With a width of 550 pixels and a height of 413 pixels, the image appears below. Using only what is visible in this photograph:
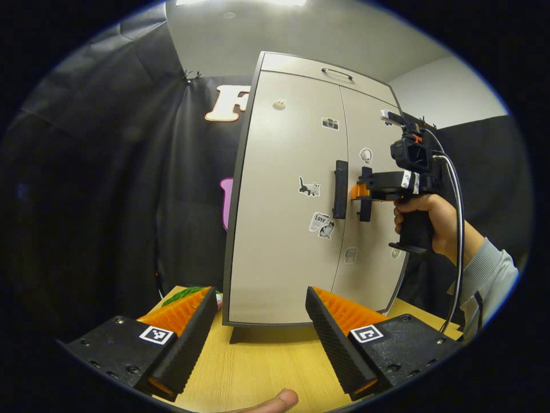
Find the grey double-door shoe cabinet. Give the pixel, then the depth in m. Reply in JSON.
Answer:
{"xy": [289, 230], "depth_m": 0.389}

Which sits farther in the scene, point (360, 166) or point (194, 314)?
point (360, 166)

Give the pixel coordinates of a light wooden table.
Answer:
[261, 361]

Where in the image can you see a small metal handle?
[337,72]

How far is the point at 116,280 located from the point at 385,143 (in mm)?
1029

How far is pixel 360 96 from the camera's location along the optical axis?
0.441 m

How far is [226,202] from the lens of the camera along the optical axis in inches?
30.38

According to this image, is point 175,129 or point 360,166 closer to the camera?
point 360,166

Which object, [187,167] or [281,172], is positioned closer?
[281,172]

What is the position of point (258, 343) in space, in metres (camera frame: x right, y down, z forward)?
(-0.040, 0.497, 0.427)

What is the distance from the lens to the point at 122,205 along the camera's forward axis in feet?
1.562

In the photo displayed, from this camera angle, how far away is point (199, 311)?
0.095 metres

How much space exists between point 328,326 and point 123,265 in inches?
28.90

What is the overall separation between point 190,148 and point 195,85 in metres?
0.497

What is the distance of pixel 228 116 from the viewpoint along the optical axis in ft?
2.473

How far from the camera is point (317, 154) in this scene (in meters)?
0.402

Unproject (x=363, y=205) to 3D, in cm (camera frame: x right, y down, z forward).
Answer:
(19.9, -0.3, 37.7)

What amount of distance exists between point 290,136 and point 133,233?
0.679 m

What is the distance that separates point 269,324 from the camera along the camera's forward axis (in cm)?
40.7

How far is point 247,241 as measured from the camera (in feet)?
1.232
